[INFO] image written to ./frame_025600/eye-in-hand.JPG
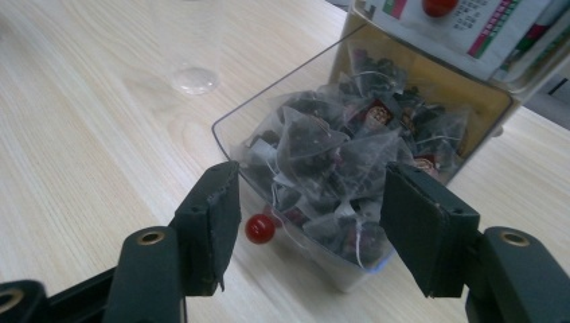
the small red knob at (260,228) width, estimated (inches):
0.6
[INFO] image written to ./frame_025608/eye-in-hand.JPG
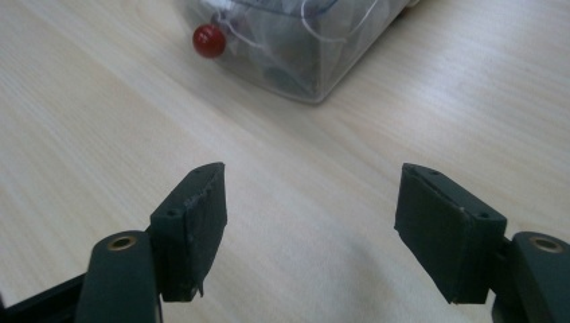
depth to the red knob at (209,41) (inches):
6.0
